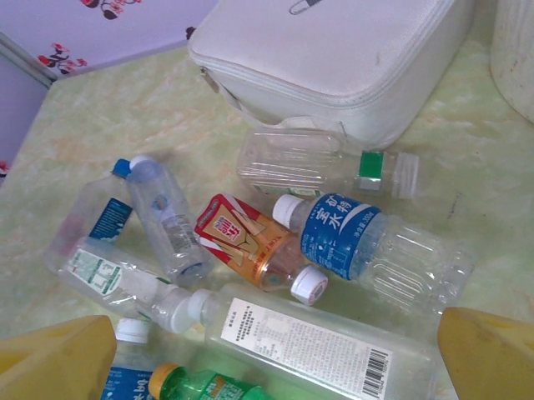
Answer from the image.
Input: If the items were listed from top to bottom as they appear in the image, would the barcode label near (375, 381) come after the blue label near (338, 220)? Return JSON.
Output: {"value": "yes"}
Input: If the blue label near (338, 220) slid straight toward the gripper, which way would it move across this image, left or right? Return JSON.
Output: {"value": "left"}
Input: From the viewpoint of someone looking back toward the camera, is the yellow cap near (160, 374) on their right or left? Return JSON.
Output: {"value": "right"}
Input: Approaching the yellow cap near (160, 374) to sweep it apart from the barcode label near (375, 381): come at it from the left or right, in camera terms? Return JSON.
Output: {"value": "right"}
